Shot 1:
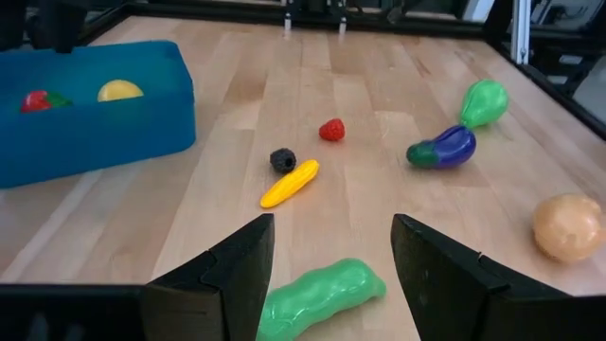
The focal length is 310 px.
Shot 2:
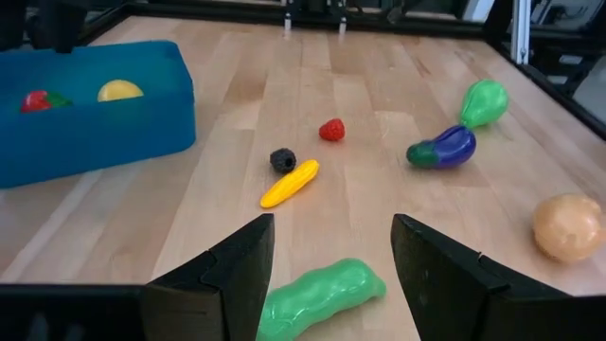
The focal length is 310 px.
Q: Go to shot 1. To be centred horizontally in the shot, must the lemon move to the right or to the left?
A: right
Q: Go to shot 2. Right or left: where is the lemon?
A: left
